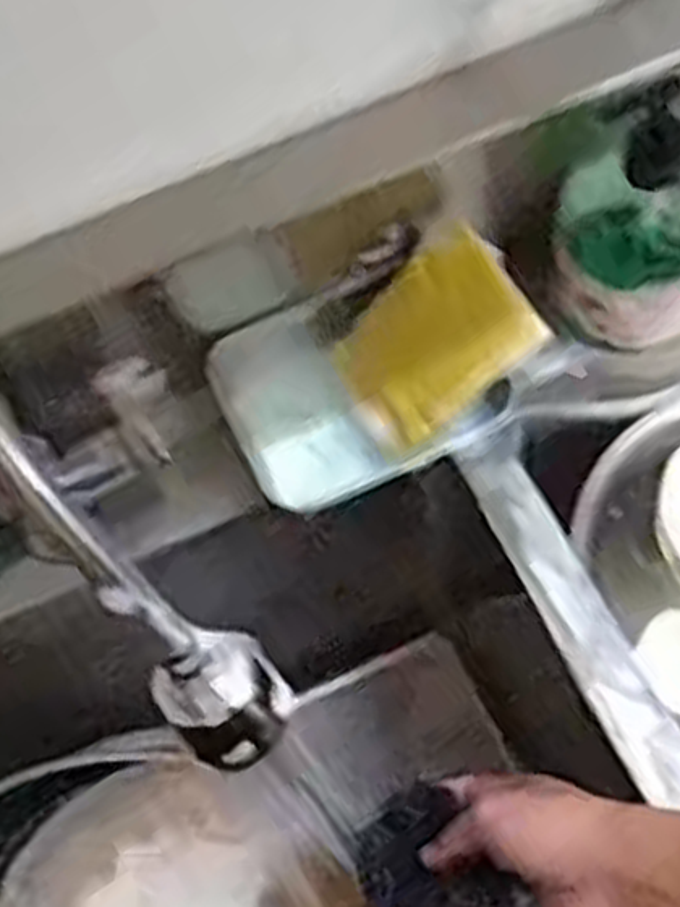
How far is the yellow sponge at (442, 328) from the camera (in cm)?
63.6
